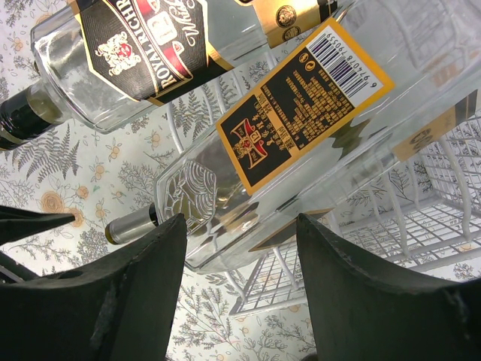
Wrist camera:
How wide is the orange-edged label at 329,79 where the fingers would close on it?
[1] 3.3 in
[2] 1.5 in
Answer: [2]
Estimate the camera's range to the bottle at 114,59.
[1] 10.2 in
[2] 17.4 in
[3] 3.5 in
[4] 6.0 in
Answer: [4]
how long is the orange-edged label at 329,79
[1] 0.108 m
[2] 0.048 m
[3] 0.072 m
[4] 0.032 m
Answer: [3]
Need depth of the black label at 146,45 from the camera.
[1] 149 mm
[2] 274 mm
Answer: [1]
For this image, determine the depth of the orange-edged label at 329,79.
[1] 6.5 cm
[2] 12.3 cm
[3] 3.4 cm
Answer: [2]
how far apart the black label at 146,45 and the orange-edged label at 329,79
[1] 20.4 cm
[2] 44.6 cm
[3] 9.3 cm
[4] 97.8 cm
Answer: [3]
